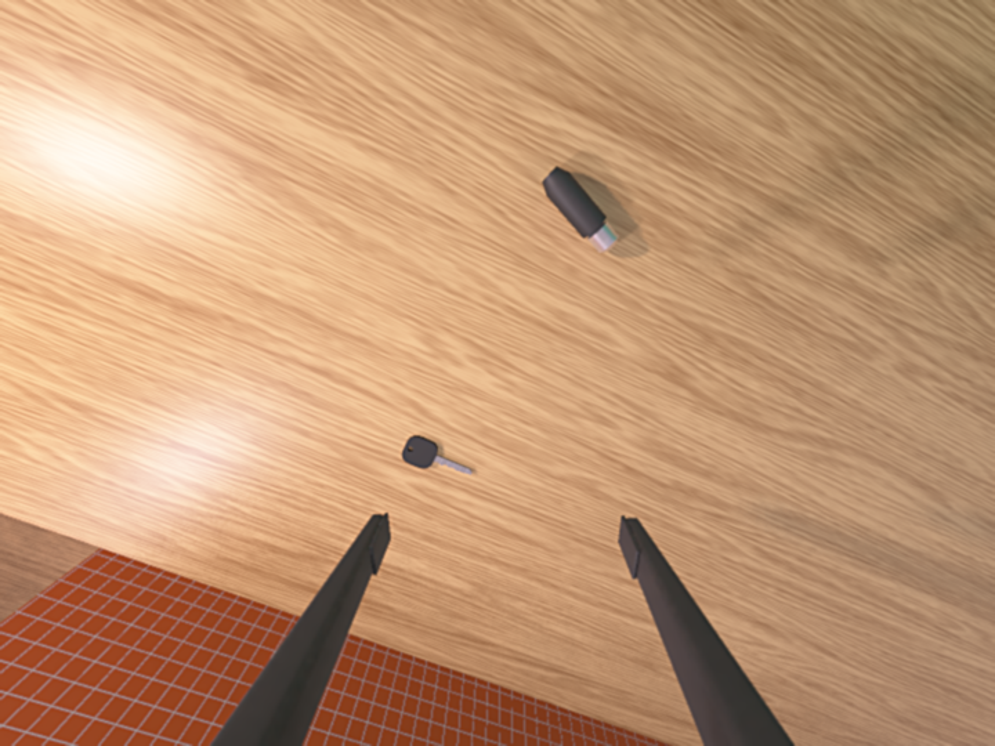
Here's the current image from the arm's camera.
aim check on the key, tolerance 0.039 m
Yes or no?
No.

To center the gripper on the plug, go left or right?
Right.

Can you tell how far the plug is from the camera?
About 0.193 m.

